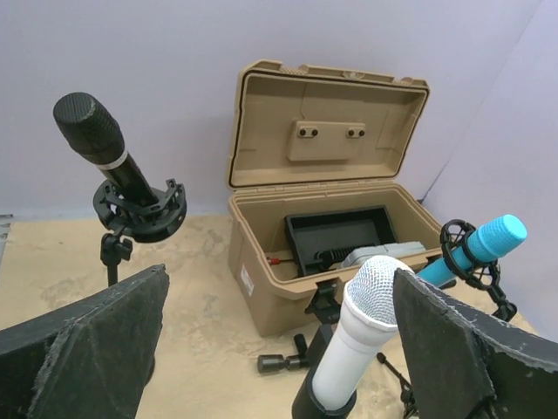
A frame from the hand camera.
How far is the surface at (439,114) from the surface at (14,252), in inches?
About 40.6 inches
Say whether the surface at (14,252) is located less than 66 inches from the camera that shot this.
Yes
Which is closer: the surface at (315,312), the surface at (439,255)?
The surface at (315,312)
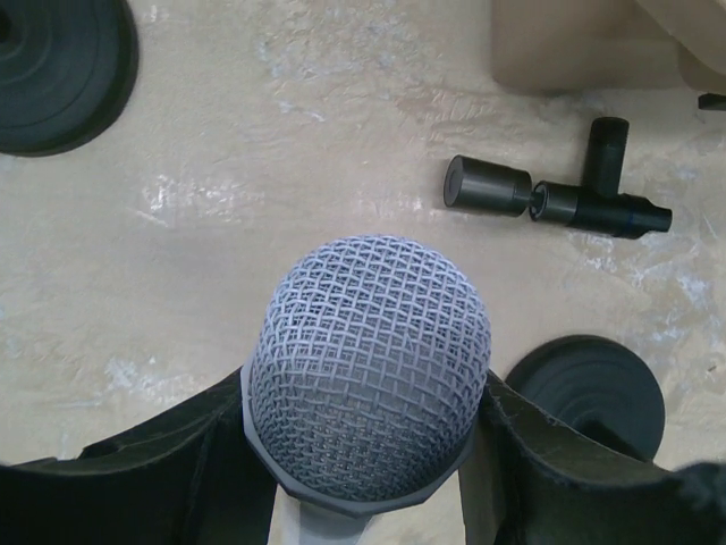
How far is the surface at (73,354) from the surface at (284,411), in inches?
About 9.0 inches
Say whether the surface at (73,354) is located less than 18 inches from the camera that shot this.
Yes
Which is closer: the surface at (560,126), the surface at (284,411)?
The surface at (284,411)
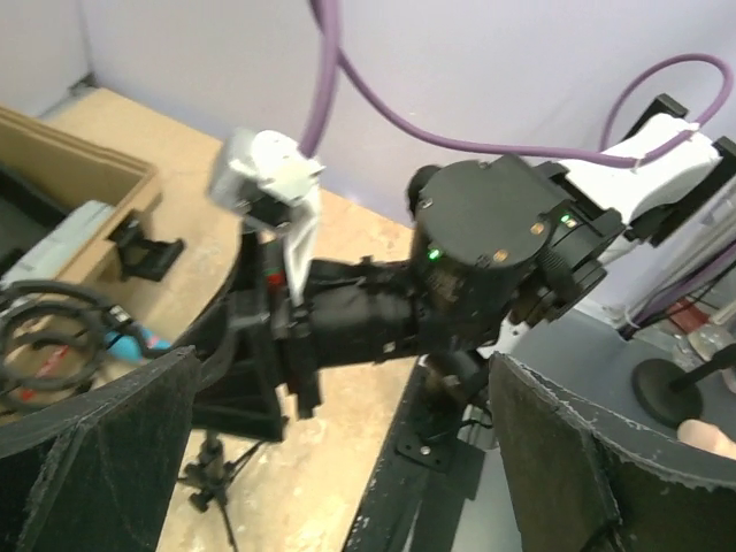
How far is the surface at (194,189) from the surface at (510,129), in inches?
About 19.4 inches
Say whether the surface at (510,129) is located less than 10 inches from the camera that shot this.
No
